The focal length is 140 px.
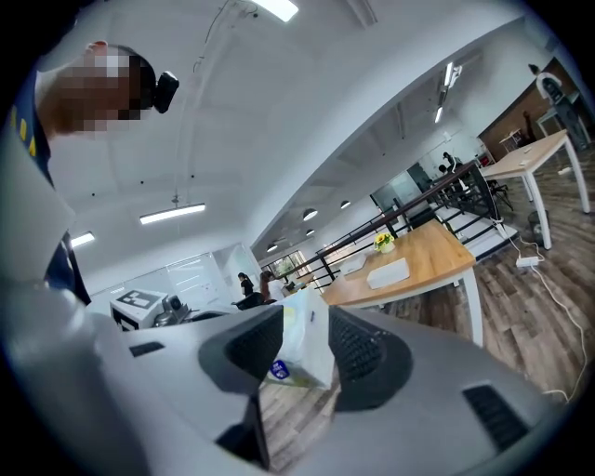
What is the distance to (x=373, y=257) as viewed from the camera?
119.1cm

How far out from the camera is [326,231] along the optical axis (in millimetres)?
7177

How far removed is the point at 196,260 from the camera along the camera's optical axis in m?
2.916

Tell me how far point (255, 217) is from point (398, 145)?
20.480 feet

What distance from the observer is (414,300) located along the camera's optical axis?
1.231 meters

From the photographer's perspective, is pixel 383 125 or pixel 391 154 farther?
pixel 391 154

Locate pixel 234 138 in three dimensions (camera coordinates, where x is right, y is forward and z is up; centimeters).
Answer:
(-131.8, 228.4, 194.2)

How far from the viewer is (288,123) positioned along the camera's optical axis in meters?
2.152

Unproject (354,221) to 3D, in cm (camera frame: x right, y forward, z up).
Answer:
(255.5, 647.4, 69.6)

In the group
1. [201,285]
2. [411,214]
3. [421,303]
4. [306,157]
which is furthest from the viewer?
[411,214]

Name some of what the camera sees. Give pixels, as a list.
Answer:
- packet (300, 345)

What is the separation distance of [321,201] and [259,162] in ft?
13.126

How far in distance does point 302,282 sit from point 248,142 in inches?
115.56

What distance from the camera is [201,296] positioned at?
2.619 metres

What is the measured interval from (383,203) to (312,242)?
3947mm

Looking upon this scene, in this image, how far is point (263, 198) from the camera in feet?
10.241

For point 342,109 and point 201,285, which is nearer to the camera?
point 342,109

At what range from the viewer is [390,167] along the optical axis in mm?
5088
